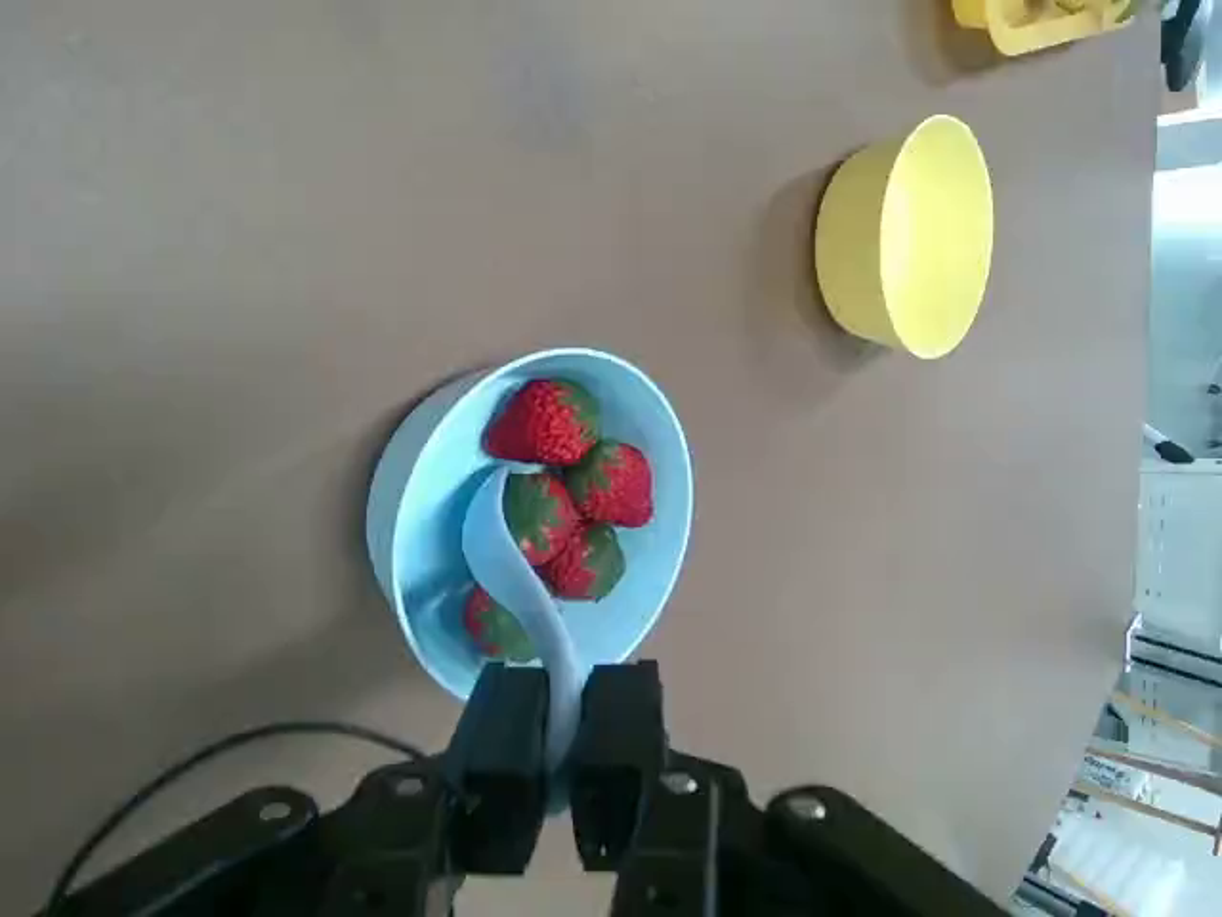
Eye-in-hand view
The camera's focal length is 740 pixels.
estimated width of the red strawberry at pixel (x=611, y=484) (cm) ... 3.0
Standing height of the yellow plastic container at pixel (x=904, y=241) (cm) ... 4.6
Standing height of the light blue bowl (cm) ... 4.9
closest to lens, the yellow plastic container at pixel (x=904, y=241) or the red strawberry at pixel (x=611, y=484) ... red strawberry
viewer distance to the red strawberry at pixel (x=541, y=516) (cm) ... 24.4
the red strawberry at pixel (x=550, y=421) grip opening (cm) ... 3.5
